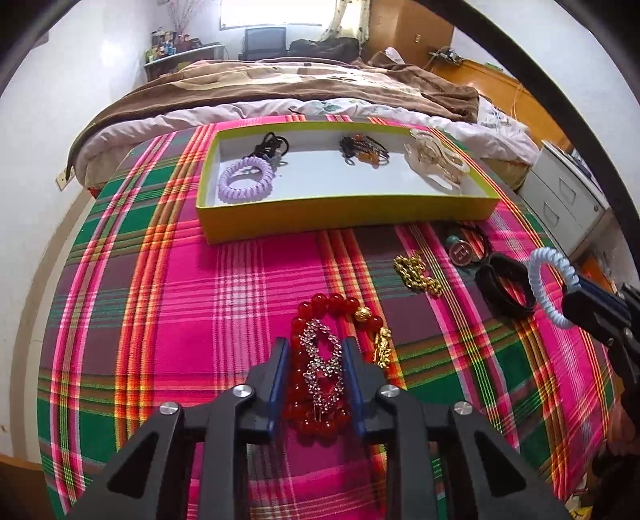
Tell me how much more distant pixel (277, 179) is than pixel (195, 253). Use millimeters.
53
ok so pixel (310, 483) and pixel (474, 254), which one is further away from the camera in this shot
pixel (474, 254)
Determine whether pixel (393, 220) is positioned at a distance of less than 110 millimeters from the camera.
No
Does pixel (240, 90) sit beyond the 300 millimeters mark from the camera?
Yes
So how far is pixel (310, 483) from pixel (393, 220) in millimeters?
190
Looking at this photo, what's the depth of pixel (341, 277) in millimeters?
161
